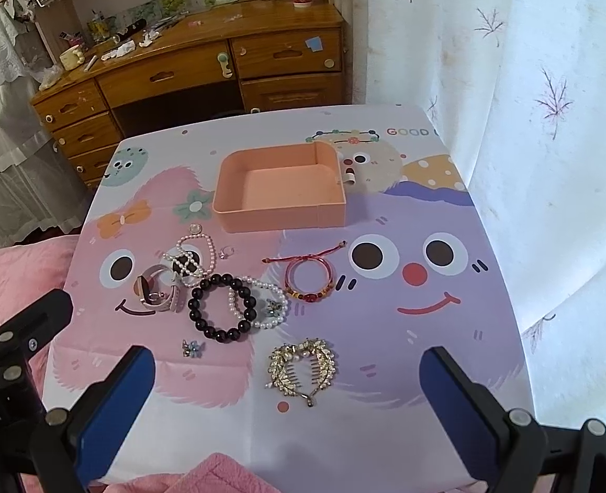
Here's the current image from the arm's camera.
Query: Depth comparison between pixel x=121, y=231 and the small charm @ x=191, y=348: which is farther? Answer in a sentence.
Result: The more distant is pixel x=121, y=231.
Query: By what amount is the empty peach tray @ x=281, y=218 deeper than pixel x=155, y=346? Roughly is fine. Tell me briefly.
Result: Around 6 centimeters, I think.
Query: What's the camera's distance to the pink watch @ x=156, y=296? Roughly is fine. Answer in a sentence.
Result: The camera is 40 centimeters from the pink watch @ x=156, y=296.
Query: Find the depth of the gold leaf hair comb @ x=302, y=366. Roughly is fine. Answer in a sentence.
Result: Its depth is about 34 centimeters.
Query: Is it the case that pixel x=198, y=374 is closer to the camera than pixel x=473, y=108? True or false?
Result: true
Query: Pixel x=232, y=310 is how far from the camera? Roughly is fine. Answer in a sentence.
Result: It's about 38 centimeters away.
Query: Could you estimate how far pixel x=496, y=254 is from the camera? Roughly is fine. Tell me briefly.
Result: Looks like 39 centimeters.
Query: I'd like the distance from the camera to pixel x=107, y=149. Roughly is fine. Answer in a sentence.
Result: That's 108 centimeters.
